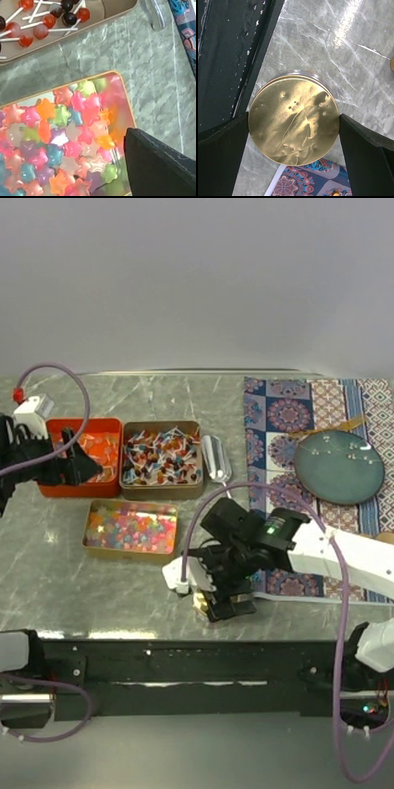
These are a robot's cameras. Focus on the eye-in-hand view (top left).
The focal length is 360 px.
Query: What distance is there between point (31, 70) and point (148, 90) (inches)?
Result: 6.1 in
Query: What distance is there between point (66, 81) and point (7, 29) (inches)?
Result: 3.2 in
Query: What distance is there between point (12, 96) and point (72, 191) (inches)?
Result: 4.3 in
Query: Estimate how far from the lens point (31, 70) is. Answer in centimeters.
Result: 35.2 cm
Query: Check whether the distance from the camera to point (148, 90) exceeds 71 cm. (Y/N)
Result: N
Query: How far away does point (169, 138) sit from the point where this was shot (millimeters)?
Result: 457 mm
